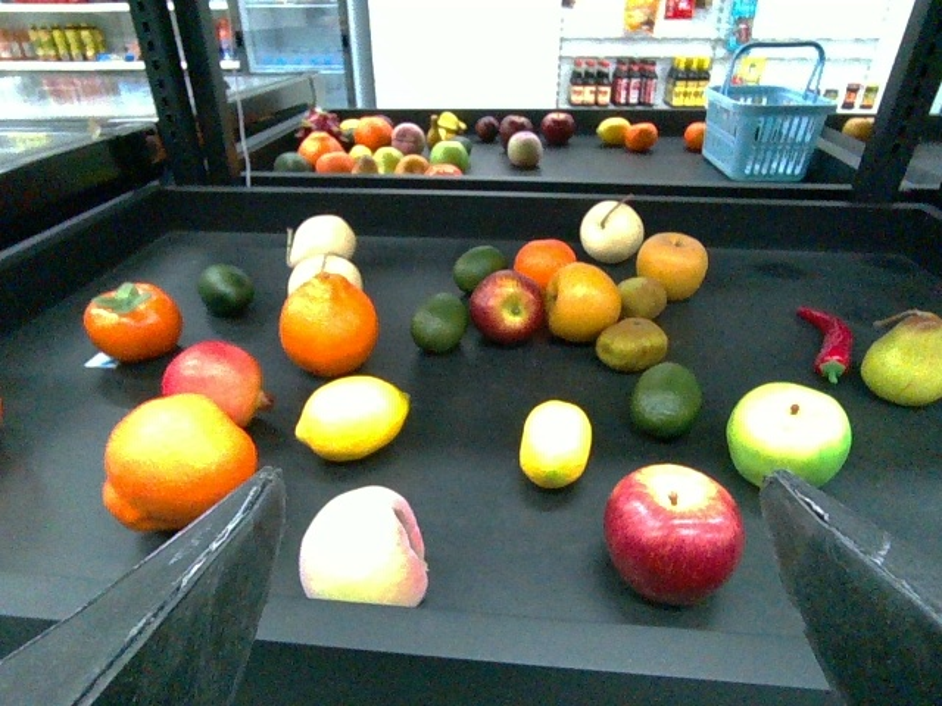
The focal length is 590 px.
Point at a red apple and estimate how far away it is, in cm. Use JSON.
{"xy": [673, 531], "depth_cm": 33.8}
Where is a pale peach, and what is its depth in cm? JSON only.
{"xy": [364, 549], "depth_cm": 33.5}
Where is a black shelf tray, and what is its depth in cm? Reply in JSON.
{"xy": [486, 559], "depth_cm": 40.8}
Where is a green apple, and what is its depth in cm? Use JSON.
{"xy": [788, 433], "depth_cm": 43.0}
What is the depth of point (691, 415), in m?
0.507
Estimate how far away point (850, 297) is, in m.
0.773
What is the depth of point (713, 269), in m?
0.843
